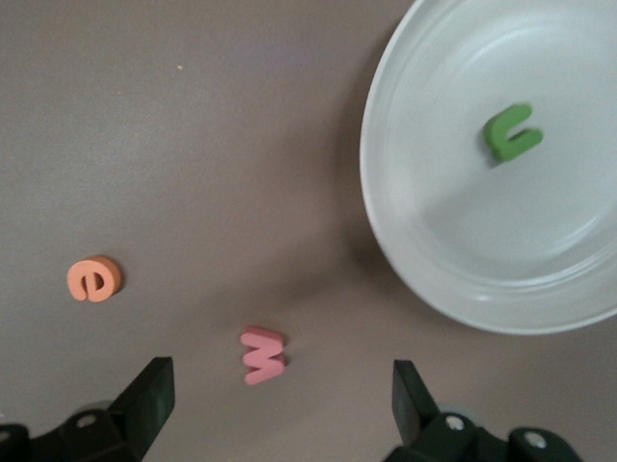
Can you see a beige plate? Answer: Yes.
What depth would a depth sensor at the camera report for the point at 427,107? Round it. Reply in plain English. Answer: I'd say 19 cm.
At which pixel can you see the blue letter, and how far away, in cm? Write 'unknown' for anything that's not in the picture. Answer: unknown
